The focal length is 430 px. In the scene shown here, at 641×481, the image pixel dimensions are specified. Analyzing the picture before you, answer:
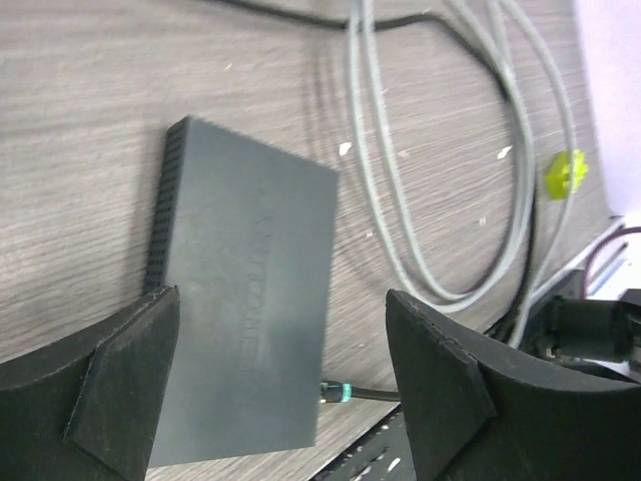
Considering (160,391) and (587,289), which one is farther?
(587,289)

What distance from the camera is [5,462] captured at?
0.057 m

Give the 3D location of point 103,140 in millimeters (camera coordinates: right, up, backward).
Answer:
(-102, 47, -195)

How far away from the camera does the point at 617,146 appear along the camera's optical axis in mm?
651

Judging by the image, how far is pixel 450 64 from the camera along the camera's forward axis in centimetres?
39.9

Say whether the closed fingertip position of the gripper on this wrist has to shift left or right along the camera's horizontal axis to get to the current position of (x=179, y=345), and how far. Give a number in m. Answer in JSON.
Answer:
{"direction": "left", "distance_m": 0.049}

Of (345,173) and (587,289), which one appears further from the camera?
(587,289)

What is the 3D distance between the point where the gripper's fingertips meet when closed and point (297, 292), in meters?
0.088

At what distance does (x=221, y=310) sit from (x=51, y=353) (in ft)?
0.396

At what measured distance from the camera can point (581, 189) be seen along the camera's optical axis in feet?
1.956

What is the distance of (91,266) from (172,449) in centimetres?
8.9

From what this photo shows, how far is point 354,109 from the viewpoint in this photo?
28.1 centimetres

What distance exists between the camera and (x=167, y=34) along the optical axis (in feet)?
0.720

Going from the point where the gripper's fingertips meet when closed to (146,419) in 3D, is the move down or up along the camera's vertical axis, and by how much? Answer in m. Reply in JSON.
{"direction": "down", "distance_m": 0.029}

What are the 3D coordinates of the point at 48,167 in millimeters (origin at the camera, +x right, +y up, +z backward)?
(-118, 32, -179)

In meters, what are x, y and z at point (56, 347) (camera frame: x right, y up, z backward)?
(-0.056, -0.022, -0.086)

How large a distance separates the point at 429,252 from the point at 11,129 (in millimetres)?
294

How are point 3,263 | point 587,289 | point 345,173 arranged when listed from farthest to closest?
point 587,289 > point 345,173 > point 3,263

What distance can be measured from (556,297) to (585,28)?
1.324 ft

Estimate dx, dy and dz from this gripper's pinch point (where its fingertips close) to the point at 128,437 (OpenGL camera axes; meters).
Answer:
(-0.032, -0.028, 0.049)

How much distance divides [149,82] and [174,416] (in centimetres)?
16.0

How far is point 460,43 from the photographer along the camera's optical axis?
1.356 ft

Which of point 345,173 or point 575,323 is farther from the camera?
point 575,323

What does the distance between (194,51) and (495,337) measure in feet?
1.171

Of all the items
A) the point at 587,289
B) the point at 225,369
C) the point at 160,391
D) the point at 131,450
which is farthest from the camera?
the point at 587,289

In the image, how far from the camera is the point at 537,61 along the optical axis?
527 millimetres

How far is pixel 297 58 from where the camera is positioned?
0.278 m
